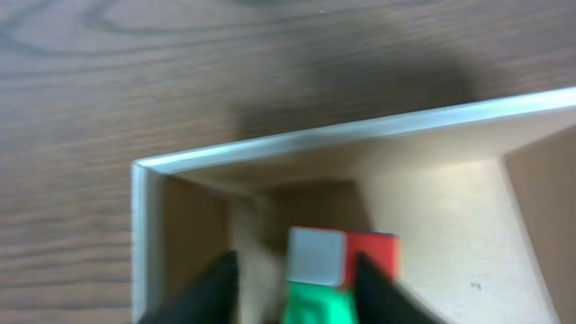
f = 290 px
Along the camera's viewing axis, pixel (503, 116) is 9.4 centimetres out.
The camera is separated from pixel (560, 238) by 15.1 centimetres.
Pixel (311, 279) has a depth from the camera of 13.0 centimetres.
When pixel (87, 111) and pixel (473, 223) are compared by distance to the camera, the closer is pixel (473, 223).
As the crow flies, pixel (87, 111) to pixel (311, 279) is 21.4 centimetres.
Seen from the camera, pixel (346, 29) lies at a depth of 22.1 centimetres.
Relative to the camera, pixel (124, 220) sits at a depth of 20.1 centimetres.
